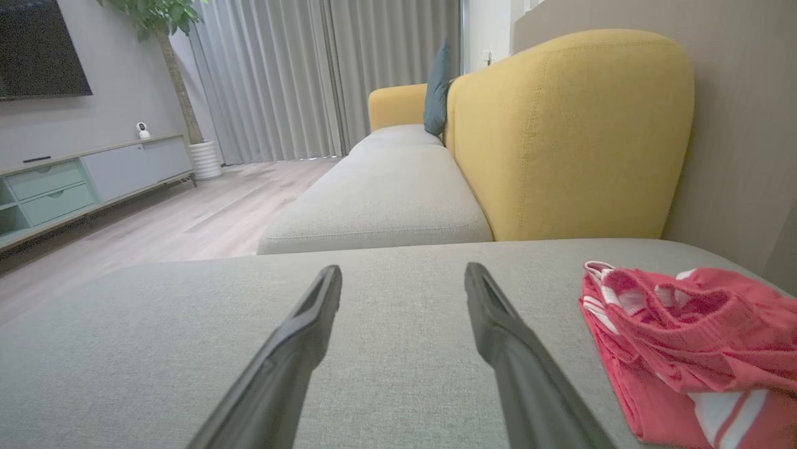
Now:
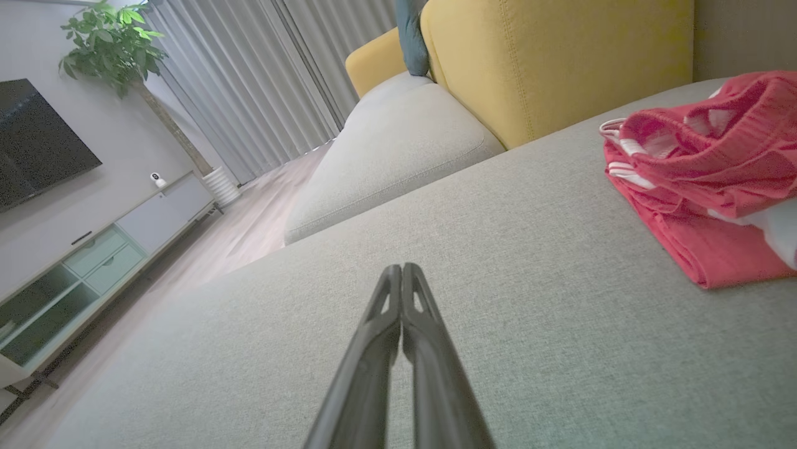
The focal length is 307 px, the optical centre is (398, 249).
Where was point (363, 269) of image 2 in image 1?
[341, 315]
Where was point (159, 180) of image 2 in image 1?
[143, 131]
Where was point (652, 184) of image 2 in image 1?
[617, 331]
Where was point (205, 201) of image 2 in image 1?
[183, 169]
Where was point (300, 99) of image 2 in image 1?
[315, 109]
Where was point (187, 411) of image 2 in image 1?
[110, 408]
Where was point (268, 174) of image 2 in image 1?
[256, 164]
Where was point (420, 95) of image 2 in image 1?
[429, 154]
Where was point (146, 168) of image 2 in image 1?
[135, 115]
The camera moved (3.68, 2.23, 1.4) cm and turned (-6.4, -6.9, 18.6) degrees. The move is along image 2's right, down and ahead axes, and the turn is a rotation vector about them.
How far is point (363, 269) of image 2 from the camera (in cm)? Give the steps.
Same point in image 1: (341, 315)
Lens distortion: small
With the camera's turn undone = (341, 315) rotated by (6.4, 6.9, -18.6) degrees = (396, 288)
Disparity in x = 396 - 363 = 33 px
Pixels from centre = 396 - 398 = -2 px
Depth = (focal length · move right - pixels from centre · move ahead) / disparity = (307 · 3.68 - (-2) · 1.4) / 33 = (1129.76 - (-2.8)) / 33 = 1132.56 / 33 = 34.3 cm
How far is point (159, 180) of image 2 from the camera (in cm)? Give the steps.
Same point in image 1: (143, 131)
Lens distortion: small
With the camera's turn undone = (143, 131) rotated by (6.4, 6.9, -18.6) degrees = (166, 182)
Disparity in x = 166 - 159 = 7 px, too small to triangulate
Depth by eye ≈ 278.8 cm
